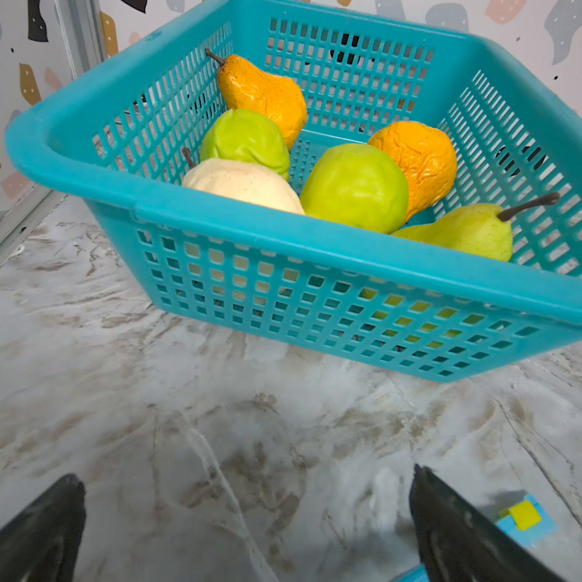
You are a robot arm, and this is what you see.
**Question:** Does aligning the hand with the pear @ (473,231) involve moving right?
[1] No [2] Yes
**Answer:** 2

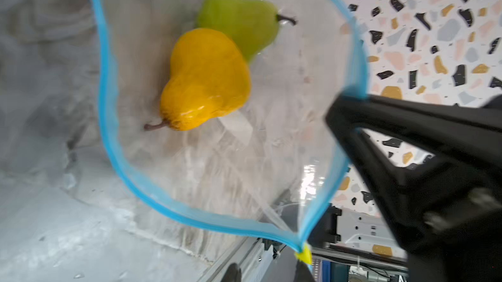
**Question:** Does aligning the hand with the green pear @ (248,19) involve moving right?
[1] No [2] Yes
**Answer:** 1

